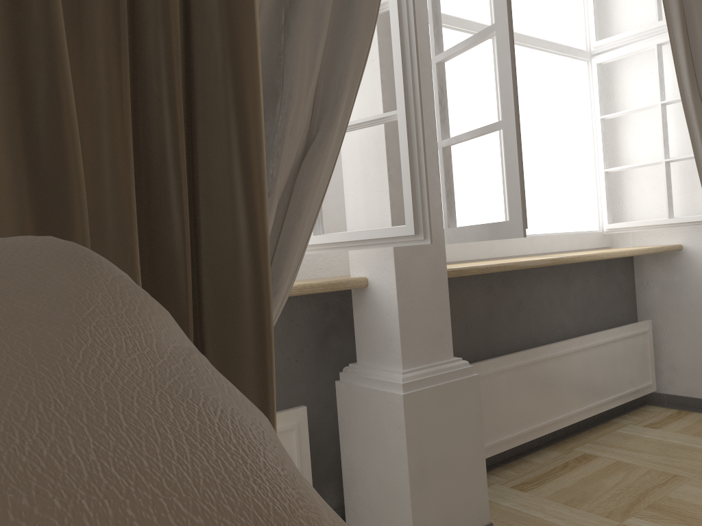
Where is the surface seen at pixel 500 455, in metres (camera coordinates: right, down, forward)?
(0.60, 0.77, 2.42)

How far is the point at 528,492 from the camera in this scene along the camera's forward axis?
211 centimetres

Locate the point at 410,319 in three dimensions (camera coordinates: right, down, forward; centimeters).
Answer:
(16, 16, 167)

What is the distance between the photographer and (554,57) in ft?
9.88

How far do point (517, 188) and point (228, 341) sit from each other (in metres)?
1.07

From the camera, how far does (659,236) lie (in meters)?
3.00

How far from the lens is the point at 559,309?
271 cm

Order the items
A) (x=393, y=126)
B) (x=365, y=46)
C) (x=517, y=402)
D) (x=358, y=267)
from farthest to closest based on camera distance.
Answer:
(x=517, y=402) > (x=358, y=267) > (x=393, y=126) > (x=365, y=46)

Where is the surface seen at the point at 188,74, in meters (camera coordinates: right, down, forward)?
(-0.24, -0.28, 0.90)

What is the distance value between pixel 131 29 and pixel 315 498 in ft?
2.68

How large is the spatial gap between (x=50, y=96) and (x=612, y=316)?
283cm

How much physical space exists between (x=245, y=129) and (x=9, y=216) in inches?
12.7

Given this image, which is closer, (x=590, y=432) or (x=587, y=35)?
(x=590, y=432)

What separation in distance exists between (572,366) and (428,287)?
3.84 ft

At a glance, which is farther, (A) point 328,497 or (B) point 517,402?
(B) point 517,402

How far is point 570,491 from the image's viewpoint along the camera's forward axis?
209 centimetres

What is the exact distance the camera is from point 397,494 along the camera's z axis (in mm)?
1619

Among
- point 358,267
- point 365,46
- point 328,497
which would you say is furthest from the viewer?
point 328,497

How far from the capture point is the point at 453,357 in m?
1.77

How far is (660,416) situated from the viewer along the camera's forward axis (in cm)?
286

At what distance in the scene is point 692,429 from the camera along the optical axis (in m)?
2.64

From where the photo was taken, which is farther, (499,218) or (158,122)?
(499,218)

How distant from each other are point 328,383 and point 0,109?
1.42 m
